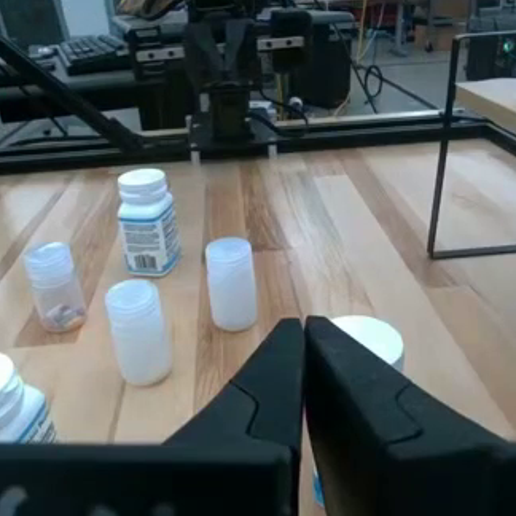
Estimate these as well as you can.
- Compare the white-capped bottle seen at [147, 223] with the small translucent bottle seen at [51, 271] and say which is bigger. Reply in plain English.
- The white-capped bottle, I'd say.
- I'm wondering how far the small translucent bottle seen at [51, 271] is from the white-capped bottle seen at [147, 223]. Reply in plain English.
- Around 9.1 cm.
- For a 1.7 cm opening, is the small translucent bottle seen at [51, 271] narrow enough?
- no
- Give me the depth of the white-capped bottle seen at [147, 223]. Reply in plain English.
- 42.2 cm.
- how wide would u say the white-capped bottle seen at [147, 223] is
Reply in plain English.
- My estimate is 4.5 cm.
